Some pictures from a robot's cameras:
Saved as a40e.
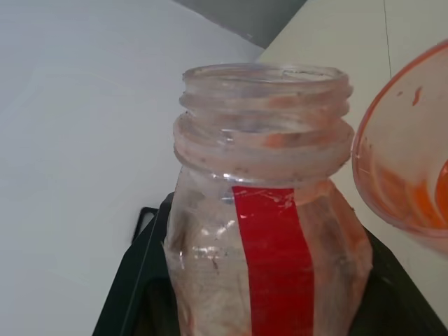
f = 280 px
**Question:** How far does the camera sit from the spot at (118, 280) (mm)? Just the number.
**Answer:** 61

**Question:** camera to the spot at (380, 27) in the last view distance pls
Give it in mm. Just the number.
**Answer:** 355

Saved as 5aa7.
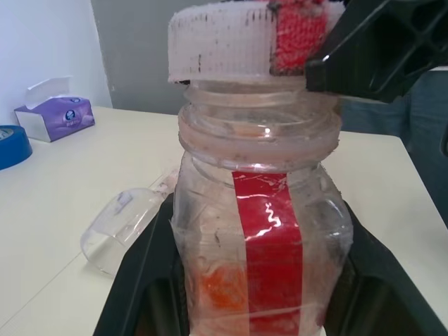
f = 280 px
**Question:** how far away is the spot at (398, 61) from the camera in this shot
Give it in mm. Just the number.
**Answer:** 59

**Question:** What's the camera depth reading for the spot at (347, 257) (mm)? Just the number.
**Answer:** 61

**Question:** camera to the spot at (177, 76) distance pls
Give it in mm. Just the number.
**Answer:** 63

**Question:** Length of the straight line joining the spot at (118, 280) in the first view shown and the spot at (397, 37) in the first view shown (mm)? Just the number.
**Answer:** 390

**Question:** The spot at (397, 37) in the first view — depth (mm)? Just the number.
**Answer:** 323

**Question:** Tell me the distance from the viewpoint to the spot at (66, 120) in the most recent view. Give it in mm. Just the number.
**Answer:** 612

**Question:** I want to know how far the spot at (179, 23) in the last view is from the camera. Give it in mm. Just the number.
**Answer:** 61

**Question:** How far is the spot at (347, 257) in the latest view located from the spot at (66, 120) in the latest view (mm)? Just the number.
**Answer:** 678

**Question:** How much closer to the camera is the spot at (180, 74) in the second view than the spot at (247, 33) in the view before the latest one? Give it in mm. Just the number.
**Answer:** 750

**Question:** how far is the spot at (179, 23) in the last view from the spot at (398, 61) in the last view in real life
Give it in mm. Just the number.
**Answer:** 47

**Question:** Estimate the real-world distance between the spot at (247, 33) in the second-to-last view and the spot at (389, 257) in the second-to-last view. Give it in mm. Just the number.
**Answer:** 858

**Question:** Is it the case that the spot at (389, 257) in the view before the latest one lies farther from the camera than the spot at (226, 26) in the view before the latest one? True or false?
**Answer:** false

